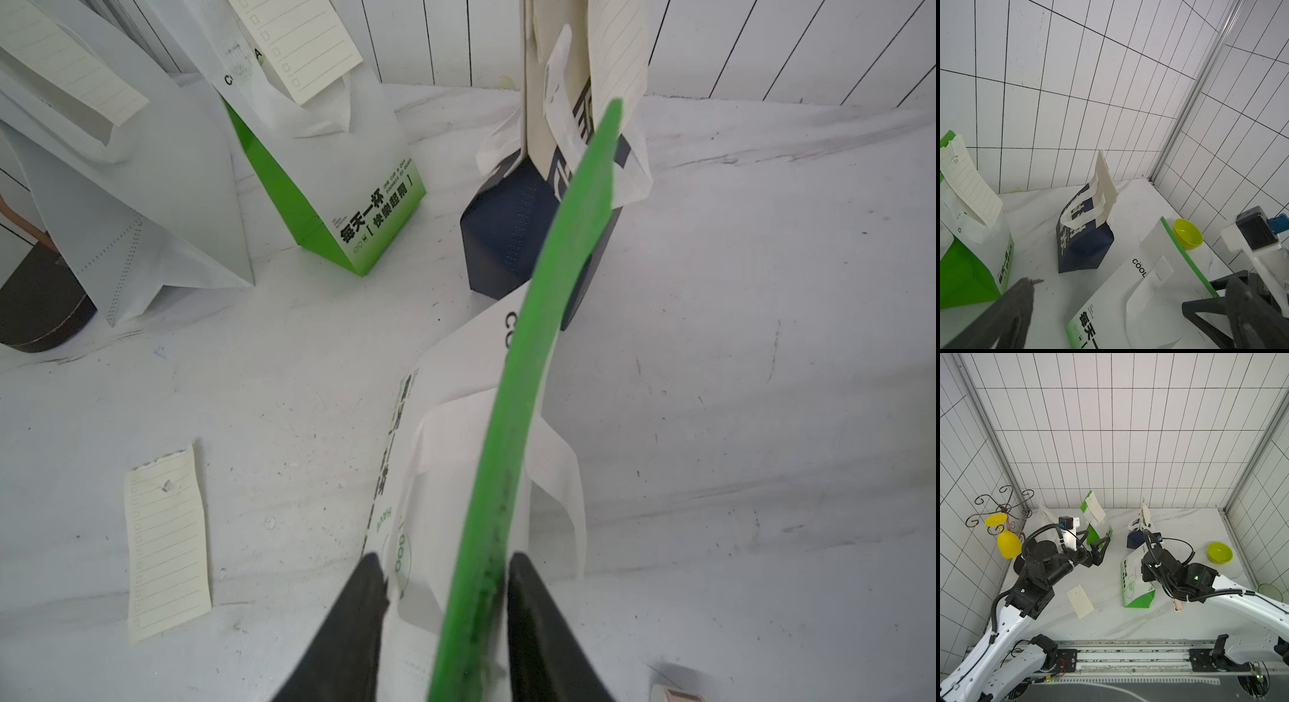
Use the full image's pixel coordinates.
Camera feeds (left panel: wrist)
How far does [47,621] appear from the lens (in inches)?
11.86

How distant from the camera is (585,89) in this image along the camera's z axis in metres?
0.233

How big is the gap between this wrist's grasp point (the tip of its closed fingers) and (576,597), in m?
0.241

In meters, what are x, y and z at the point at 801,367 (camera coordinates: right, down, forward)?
(0.277, 0.012, 0.344)

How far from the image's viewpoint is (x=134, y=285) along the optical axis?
36.3 centimetres

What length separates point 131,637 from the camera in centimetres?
29.4

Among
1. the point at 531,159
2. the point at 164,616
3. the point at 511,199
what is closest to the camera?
the point at 531,159

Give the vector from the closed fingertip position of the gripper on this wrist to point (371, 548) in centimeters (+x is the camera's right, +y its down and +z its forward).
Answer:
(-6.7, 8.5, 19.0)

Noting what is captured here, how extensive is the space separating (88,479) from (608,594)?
462 mm

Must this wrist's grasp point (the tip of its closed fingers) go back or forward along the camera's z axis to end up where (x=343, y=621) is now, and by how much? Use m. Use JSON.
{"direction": "back", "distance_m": 0.025}

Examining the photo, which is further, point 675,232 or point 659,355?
point 675,232

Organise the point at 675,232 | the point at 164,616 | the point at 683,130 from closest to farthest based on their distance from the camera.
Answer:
1. the point at 164,616
2. the point at 675,232
3. the point at 683,130

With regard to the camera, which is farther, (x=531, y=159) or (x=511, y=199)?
(x=511, y=199)

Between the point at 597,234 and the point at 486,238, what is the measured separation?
204 mm

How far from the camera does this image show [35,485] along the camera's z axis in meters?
0.345

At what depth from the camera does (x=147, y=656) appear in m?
0.288

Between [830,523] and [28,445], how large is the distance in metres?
0.699

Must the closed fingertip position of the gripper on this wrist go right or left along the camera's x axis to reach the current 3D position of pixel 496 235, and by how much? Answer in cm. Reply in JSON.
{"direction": "right", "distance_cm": 2.5}

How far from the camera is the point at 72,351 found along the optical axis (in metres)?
0.400

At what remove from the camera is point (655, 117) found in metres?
0.463

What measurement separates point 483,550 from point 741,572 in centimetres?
31.2

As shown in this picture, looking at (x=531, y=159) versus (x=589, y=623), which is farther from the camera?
(x=589, y=623)

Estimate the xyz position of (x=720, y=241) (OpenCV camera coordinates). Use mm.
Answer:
(244, -99, 396)

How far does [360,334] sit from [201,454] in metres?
0.176

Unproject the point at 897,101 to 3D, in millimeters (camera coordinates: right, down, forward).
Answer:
(457, -248, 447)

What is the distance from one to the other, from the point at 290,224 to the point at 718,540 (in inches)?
17.98

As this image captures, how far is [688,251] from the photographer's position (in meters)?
0.393
